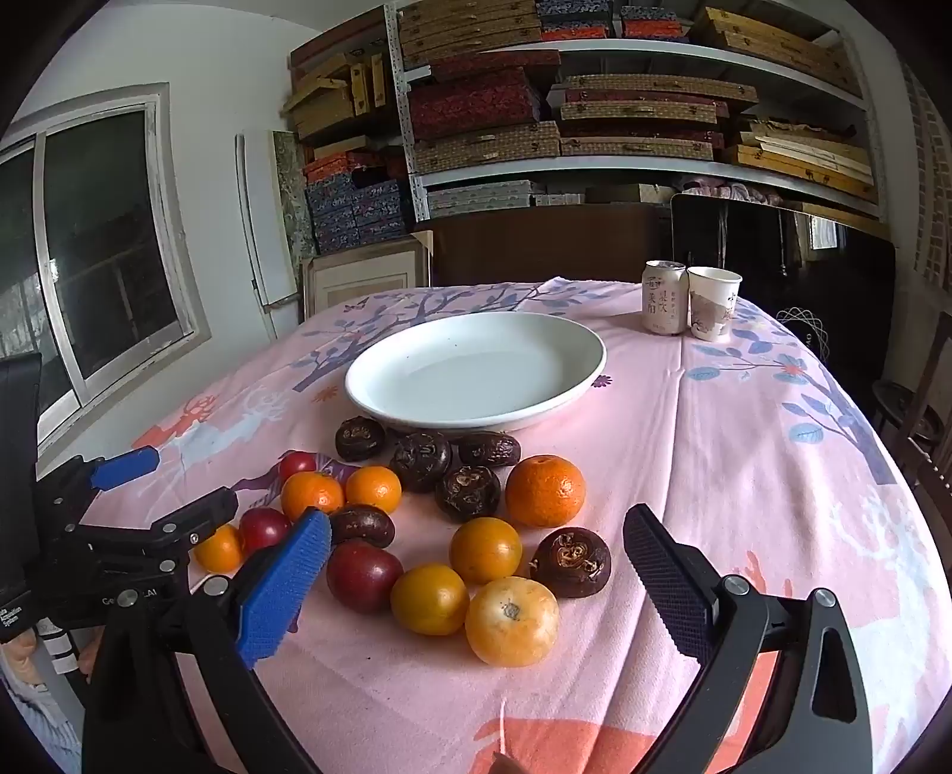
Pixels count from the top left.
Estimate the small orange near (543, 487)'s real width, not how big it looks in the image. [cm] Leave out the unit. 4.6
Between the white plate near (487, 369) and the small orange near (543, 487), which is further from where the shot was taken? white plate
